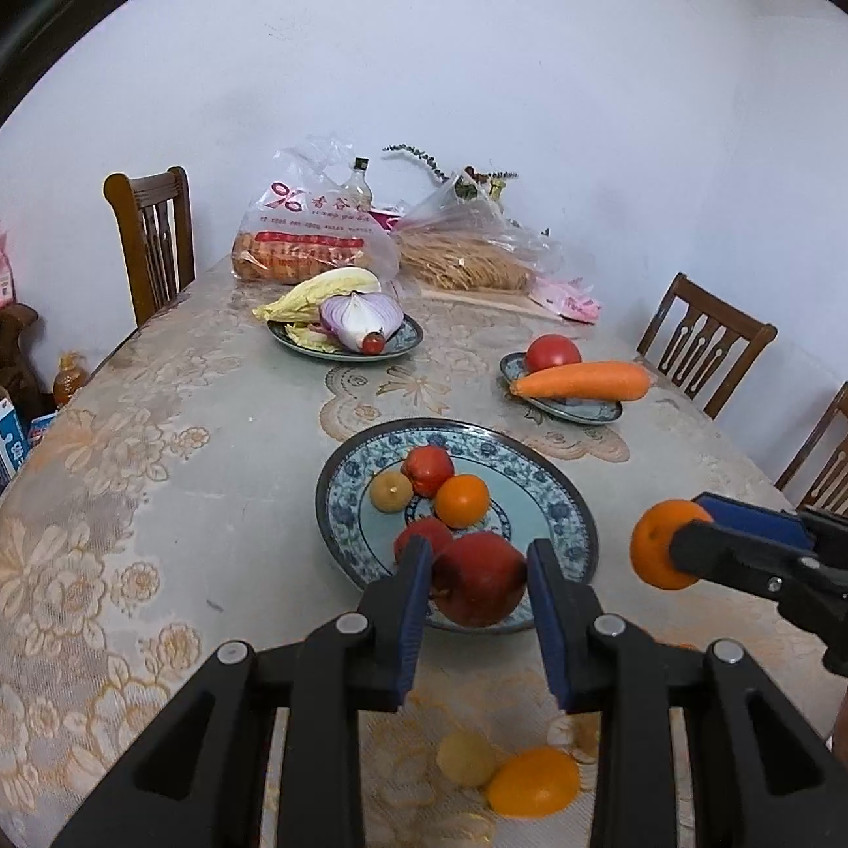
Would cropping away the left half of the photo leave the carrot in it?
Yes.
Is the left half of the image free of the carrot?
Yes.
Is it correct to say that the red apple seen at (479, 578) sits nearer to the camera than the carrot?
Yes.
